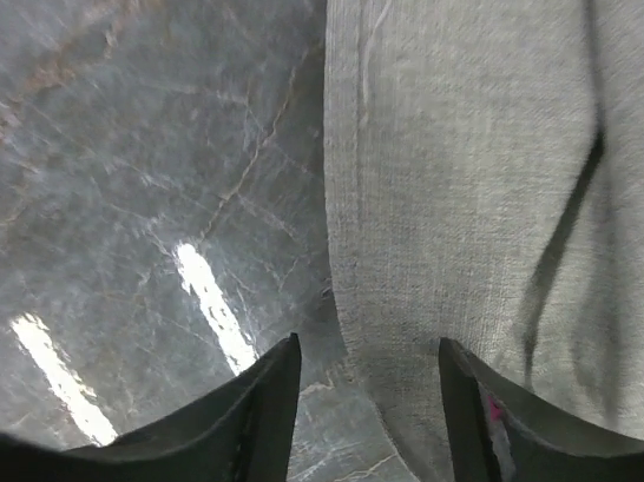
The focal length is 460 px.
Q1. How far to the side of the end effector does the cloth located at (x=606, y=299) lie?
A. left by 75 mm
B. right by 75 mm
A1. B. right by 75 mm

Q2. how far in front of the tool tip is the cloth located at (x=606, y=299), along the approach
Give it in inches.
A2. 0.4 in

